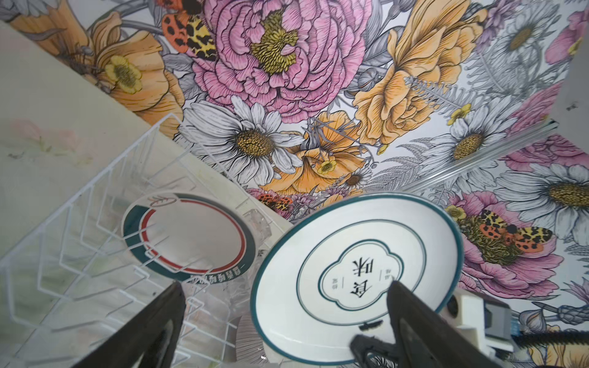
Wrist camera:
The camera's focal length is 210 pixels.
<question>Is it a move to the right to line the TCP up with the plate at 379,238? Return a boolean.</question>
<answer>true</answer>
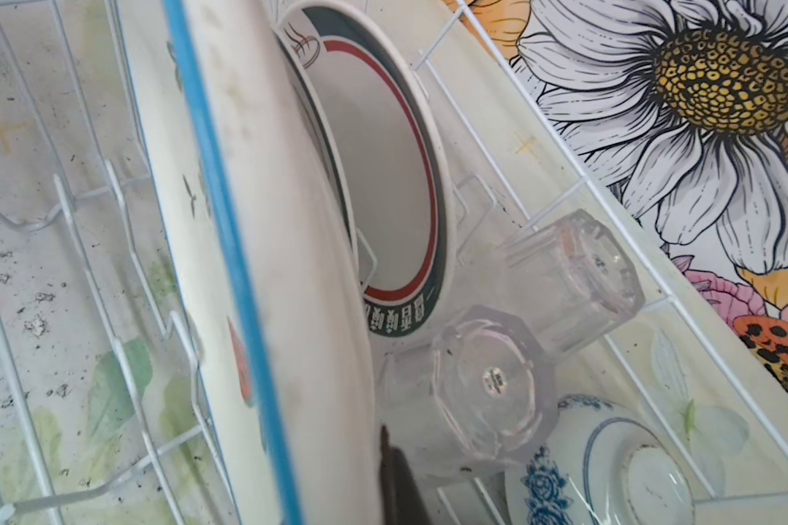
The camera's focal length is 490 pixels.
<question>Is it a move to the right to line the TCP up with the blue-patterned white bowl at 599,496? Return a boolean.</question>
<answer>true</answer>
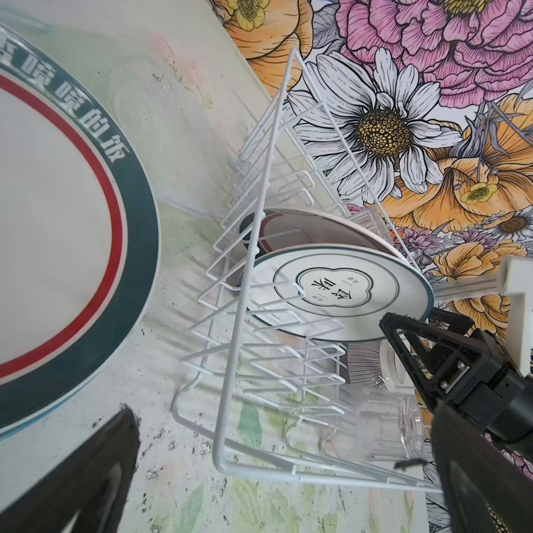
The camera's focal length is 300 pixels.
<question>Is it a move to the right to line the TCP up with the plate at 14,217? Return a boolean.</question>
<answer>false</answer>
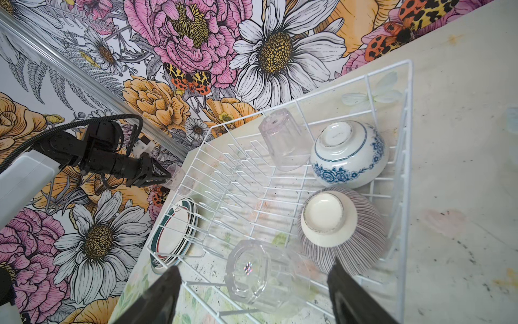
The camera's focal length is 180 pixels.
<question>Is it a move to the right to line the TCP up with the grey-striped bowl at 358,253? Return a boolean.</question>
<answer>true</answer>
